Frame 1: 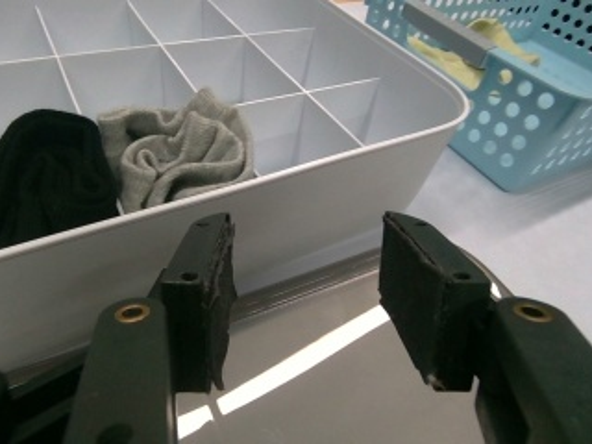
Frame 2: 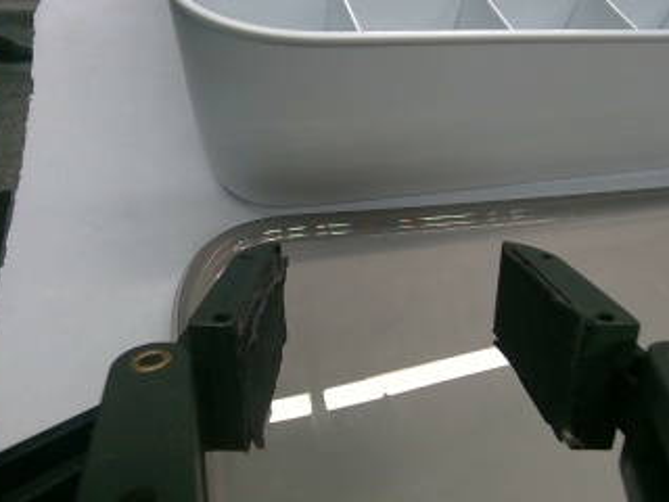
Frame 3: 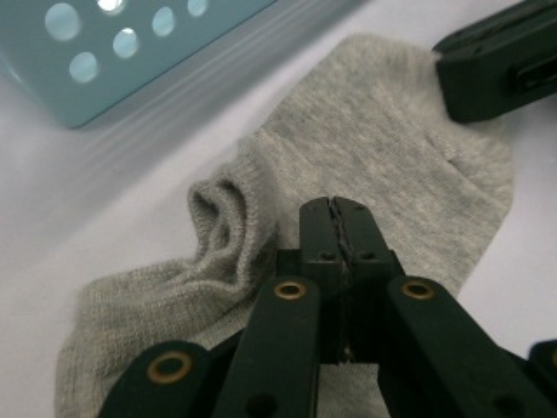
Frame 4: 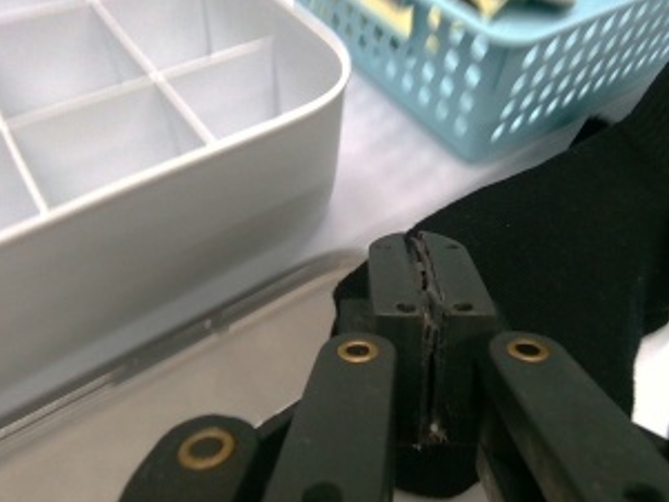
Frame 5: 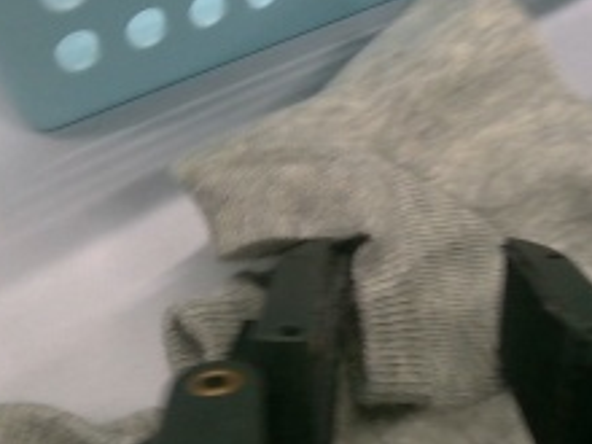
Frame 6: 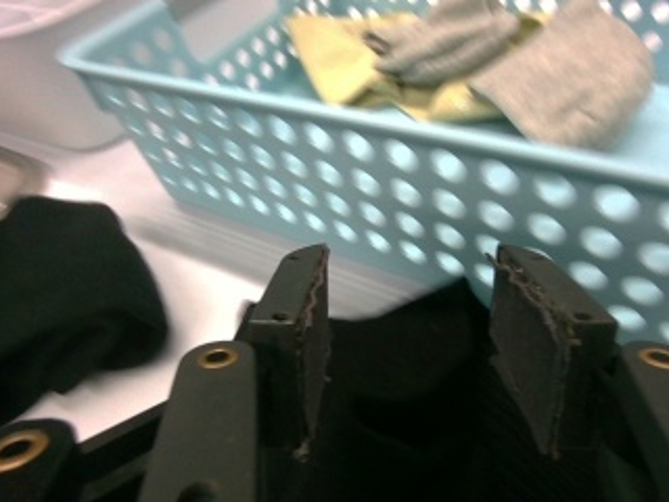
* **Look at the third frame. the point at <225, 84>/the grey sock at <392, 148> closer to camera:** The grey sock at <392, 148>.
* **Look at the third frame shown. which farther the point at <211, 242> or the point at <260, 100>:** The point at <260, 100>.
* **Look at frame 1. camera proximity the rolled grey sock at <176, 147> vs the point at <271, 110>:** The rolled grey sock at <176, 147>.
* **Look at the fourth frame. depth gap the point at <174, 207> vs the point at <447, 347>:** 8.5 cm.
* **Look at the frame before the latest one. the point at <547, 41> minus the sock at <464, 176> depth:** 5.6 cm.
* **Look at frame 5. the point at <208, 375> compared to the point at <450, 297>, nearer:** The point at <208, 375>.
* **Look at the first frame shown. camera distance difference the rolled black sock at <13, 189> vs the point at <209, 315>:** 6.4 cm.
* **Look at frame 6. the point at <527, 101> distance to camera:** 21.4 cm.
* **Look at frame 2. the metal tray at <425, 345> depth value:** 15.5 cm.
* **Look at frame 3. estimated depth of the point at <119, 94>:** 13.0 cm.
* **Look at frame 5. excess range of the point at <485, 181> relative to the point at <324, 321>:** 4.5 cm.
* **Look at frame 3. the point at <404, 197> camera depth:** 11.3 cm.
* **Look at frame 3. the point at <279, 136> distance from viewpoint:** 11.9 cm.
